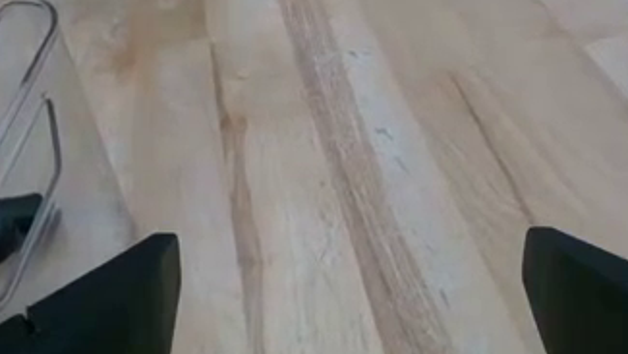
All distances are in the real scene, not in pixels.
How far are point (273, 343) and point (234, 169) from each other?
9.3 cm

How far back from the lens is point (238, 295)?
24.6 cm

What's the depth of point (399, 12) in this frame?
35.6 cm

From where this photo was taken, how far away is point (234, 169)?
29.3 cm

